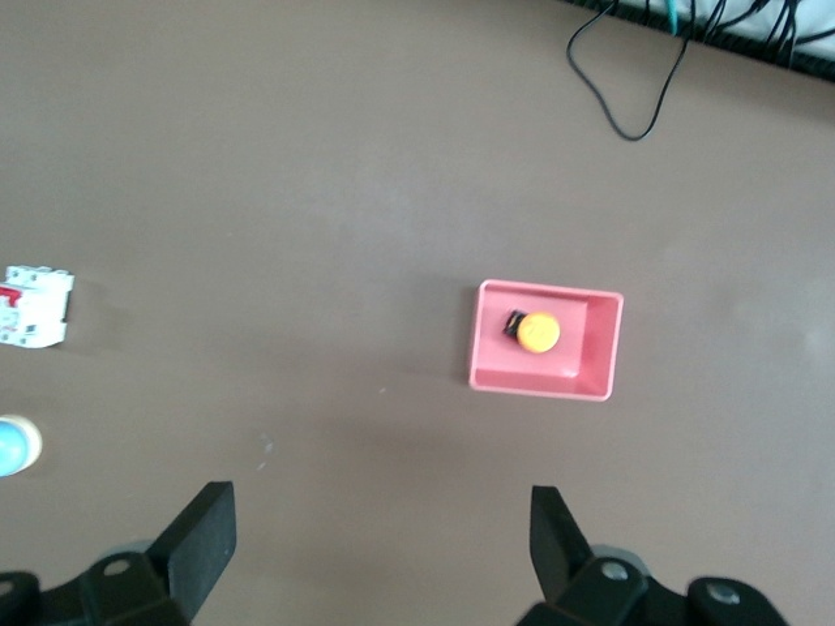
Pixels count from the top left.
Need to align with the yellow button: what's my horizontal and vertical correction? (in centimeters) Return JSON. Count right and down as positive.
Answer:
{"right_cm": 12.8, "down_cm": -0.4}
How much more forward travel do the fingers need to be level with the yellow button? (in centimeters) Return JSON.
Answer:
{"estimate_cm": 32.7}
